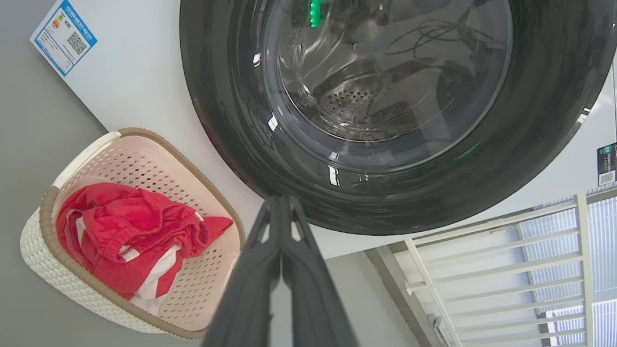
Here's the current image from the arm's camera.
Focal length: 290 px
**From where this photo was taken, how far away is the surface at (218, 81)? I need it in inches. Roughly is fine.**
around 13 inches

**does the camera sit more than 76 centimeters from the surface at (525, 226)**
yes

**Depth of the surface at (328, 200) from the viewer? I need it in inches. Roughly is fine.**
around 16 inches

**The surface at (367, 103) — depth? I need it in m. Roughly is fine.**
around 0.37 meters

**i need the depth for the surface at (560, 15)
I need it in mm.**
around 253 millimeters

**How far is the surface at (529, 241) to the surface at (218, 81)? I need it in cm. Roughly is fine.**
around 139 centimeters

